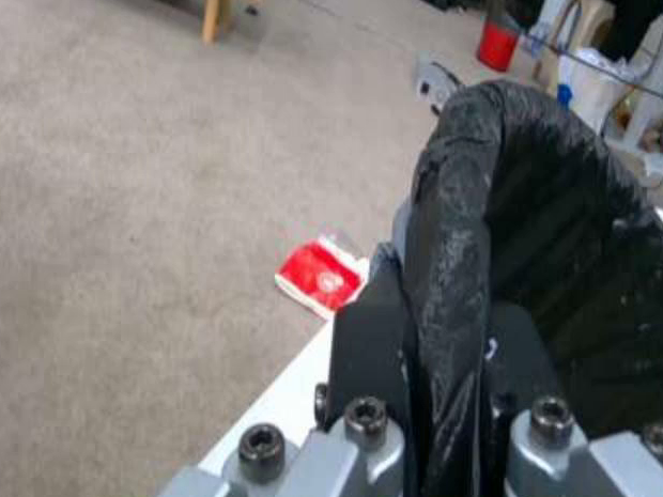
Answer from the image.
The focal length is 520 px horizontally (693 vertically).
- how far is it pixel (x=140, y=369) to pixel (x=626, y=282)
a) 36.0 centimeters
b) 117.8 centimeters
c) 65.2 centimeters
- c
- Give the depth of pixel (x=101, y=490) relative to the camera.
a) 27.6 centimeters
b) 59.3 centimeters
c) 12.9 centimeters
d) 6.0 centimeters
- b
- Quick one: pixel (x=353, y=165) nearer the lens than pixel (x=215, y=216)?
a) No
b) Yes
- a
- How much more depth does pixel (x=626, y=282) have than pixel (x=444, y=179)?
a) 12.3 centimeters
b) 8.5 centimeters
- b
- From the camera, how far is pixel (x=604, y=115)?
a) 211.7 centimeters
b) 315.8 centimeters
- a
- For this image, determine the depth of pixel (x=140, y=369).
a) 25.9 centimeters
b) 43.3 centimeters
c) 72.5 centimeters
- c
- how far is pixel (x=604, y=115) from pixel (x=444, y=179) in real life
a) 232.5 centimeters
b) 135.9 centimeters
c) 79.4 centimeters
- a
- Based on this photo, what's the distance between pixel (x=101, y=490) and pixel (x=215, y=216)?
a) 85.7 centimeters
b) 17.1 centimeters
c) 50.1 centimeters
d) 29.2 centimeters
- c
